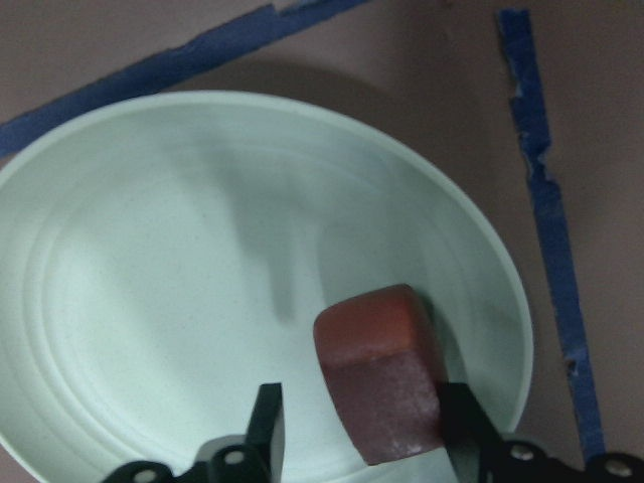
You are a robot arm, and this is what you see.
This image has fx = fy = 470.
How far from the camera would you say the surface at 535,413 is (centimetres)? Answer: 20.1
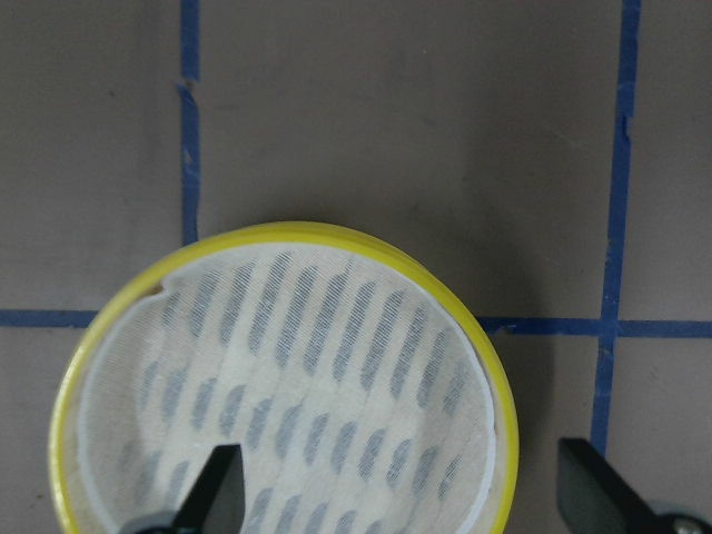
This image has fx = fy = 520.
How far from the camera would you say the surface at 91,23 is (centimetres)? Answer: 27.7
